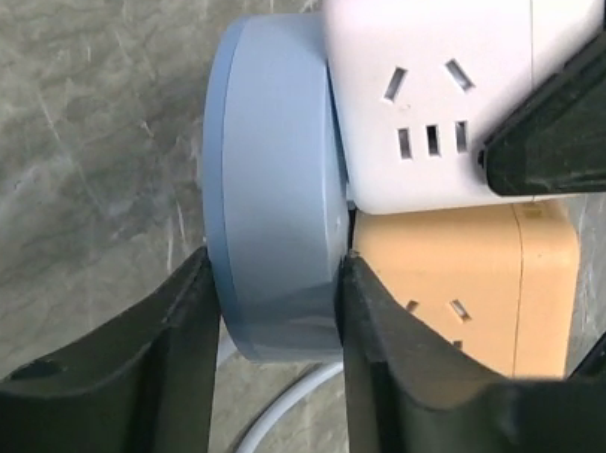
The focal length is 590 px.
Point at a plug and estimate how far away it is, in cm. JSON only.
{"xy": [269, 209], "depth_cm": 12.6}
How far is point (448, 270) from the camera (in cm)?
14.6
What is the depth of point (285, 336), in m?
0.136
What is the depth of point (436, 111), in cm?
12.6
